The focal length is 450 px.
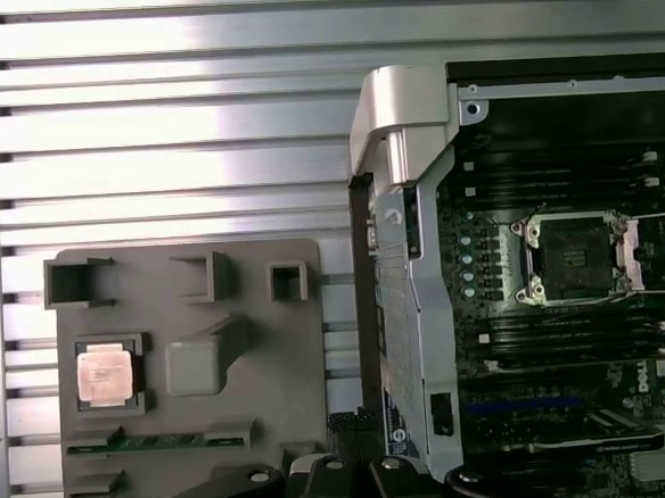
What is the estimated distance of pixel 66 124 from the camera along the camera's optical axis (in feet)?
1.25

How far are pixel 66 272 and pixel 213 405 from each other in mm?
158

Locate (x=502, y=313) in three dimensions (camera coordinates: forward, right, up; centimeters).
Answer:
(36.5, 13.7, -5.2)

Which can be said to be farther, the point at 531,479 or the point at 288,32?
the point at 288,32

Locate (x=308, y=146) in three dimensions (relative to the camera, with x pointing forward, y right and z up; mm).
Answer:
(387, -21, 88)

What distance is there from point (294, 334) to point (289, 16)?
27.4 centimetres

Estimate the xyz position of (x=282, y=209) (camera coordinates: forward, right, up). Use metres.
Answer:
(0.384, -0.042, 0.033)

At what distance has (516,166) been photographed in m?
0.37

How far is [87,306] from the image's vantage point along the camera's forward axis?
0.33m

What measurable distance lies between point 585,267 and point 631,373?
0.312 ft

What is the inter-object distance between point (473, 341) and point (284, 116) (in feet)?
0.80

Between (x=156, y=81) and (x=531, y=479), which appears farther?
(x=156, y=81)

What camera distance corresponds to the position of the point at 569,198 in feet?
1.22

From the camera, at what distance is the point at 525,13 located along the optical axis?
1.312ft

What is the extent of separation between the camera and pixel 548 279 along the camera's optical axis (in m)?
0.37

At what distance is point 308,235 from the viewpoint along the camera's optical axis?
0.38 meters

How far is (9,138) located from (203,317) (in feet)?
0.74

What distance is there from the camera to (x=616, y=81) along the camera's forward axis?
222 millimetres

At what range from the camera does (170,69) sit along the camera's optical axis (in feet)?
1.27

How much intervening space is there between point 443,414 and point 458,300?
16.5 centimetres
